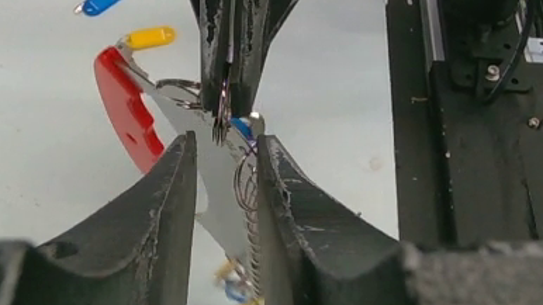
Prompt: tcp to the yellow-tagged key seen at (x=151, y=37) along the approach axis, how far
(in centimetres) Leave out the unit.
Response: 29.1

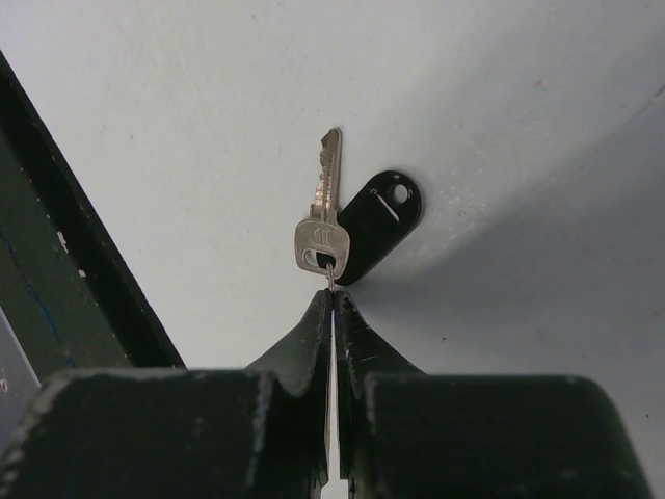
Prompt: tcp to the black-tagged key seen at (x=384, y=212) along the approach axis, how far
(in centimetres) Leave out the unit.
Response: 1.7

